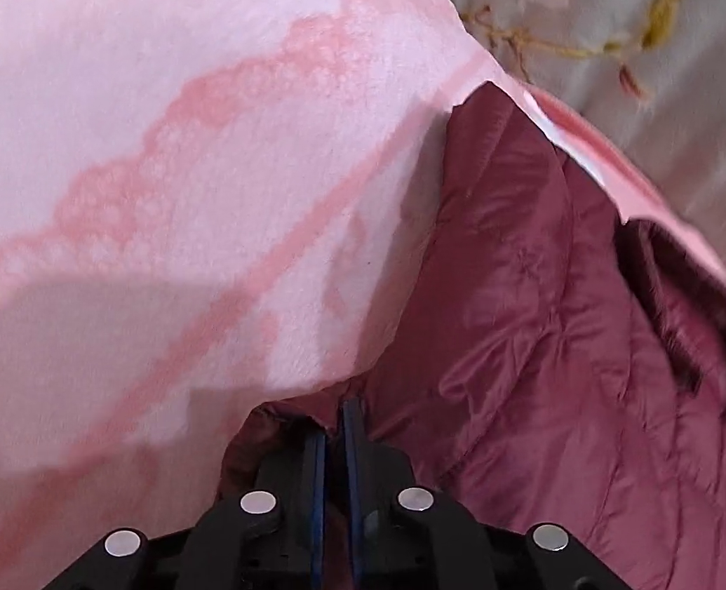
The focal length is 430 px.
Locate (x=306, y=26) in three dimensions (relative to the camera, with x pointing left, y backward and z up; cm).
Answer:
(2.5, -18.1, 13.1)

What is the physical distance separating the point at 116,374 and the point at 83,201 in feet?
0.209

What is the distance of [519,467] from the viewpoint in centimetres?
12.7

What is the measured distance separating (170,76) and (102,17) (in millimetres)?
53

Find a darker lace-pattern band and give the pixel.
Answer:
(189, 119)

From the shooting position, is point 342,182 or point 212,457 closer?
point 212,457

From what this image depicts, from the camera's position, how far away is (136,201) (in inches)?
5.38

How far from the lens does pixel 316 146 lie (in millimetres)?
177

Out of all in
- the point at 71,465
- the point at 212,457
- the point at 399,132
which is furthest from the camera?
the point at 399,132

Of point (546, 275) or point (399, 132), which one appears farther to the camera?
point (399, 132)

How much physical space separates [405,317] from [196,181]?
9.1cm

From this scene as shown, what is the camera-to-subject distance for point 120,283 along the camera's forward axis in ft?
0.409

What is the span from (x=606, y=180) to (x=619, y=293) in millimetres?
178

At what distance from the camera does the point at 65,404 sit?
10.0 centimetres

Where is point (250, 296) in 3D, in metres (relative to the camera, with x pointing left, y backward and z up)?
(0.039, -0.147, 0.000)

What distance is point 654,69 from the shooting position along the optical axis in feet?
0.943

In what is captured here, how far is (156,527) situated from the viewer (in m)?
0.097

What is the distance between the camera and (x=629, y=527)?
0.145 metres
